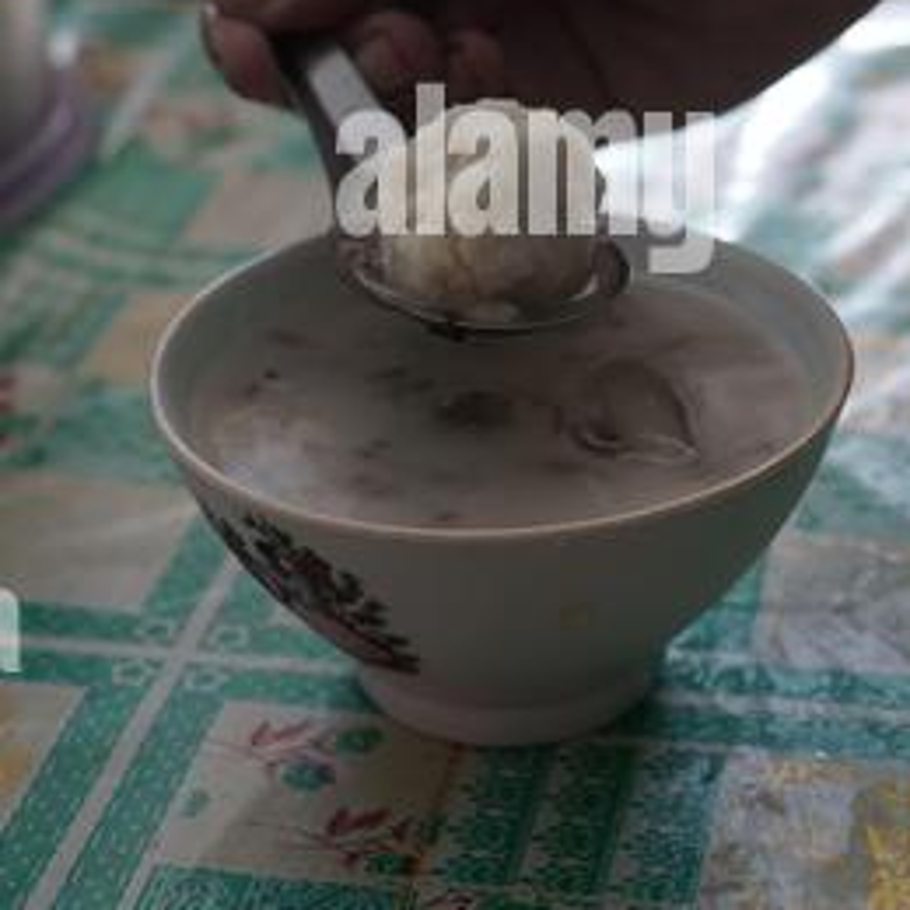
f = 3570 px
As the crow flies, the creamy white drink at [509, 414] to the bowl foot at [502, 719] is 6.4 cm.
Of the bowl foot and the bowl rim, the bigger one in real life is the bowl rim.
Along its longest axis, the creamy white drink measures 12.6 cm.
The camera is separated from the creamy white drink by 73.8 cm.
